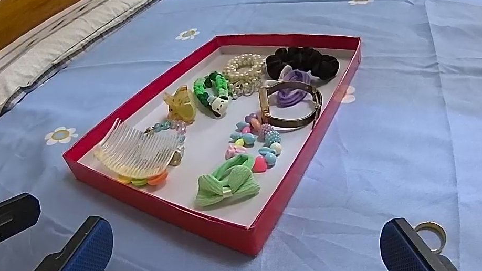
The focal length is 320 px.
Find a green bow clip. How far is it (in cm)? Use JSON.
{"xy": [232, 181], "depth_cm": 22.8}
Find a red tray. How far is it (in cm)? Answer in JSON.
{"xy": [244, 238], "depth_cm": 18.0}
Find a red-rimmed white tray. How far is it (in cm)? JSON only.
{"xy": [218, 223], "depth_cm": 18.3}
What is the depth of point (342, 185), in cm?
22.5
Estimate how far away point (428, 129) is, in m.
0.250
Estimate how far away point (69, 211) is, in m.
0.252
